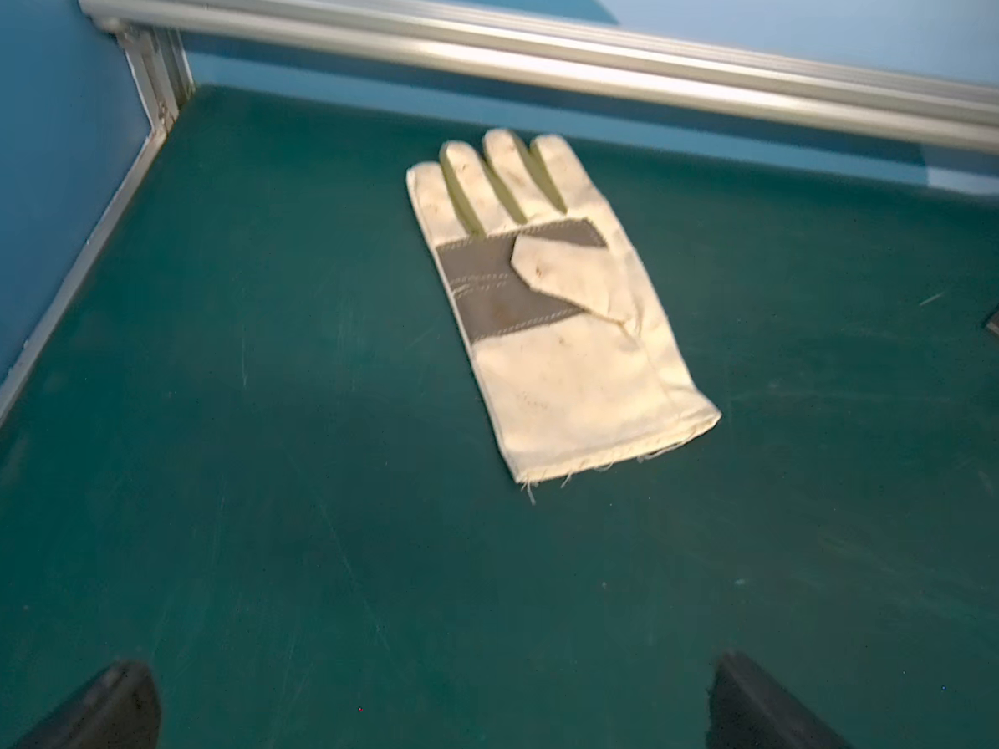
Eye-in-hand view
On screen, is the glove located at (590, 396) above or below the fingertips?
above
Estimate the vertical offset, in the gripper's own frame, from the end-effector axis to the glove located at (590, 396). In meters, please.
0.083 down
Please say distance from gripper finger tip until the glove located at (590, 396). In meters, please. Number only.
0.240
